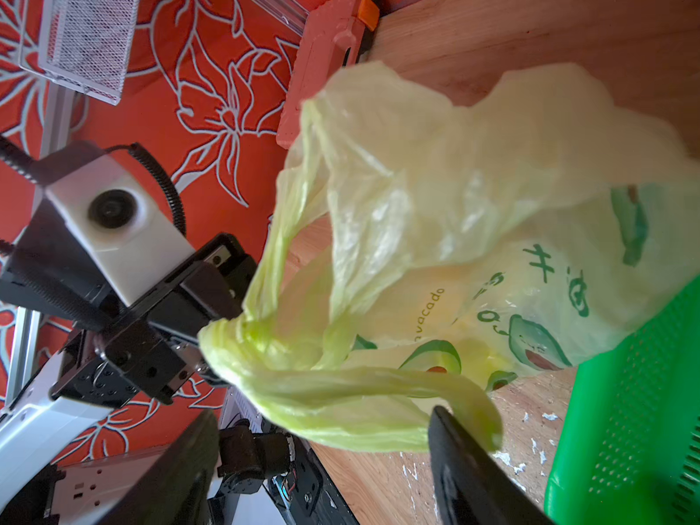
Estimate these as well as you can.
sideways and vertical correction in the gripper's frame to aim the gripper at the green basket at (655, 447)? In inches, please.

9.5 in right and 4.9 in down

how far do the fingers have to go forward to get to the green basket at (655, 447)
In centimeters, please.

7.3 cm

